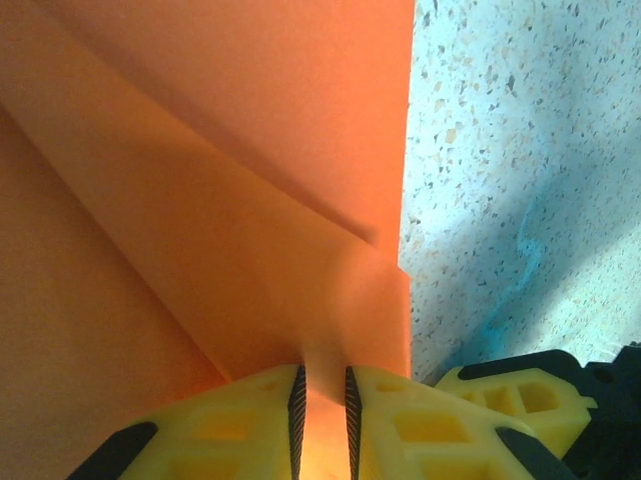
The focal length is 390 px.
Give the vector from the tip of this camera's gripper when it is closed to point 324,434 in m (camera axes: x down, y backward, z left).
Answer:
(0.021, -0.018, 0.000)

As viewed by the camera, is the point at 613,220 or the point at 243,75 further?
the point at 613,220

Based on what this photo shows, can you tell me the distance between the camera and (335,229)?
86mm

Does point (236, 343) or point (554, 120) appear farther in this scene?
point (554, 120)

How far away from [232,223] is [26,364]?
4.0cm

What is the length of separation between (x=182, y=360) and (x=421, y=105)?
0.078 m

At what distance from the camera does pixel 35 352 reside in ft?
0.202

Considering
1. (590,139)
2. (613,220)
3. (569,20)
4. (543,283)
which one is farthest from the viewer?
(613,220)

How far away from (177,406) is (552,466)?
2.31 inches

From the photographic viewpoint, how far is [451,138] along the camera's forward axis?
104 millimetres

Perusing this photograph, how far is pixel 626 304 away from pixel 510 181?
231 mm

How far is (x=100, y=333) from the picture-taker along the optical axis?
6.7 cm

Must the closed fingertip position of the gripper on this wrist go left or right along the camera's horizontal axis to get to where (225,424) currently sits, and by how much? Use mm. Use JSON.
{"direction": "left", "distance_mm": 18}

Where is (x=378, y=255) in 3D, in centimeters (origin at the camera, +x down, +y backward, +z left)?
(0.4, -9.6, -1.4)

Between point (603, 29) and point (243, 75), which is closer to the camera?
point (243, 75)

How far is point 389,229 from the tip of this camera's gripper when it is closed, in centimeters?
4.1

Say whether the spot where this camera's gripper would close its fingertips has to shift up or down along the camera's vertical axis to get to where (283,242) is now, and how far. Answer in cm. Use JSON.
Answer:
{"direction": "up", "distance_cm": 3.4}

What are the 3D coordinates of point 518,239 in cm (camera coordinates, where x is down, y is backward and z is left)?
(0.0, -14.7, -7.5)

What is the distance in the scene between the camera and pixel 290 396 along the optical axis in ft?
0.237

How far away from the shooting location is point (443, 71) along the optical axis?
93mm

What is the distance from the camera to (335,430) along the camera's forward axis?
112 mm

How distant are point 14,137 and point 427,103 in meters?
0.081

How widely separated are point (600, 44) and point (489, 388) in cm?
12.4

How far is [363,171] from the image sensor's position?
0.088 m

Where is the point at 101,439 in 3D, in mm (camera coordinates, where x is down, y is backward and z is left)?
(38, -74, 42)

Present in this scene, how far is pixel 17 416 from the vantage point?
0.063 metres

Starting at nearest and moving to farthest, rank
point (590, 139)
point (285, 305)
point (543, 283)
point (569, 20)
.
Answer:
point (285, 305)
point (569, 20)
point (590, 139)
point (543, 283)
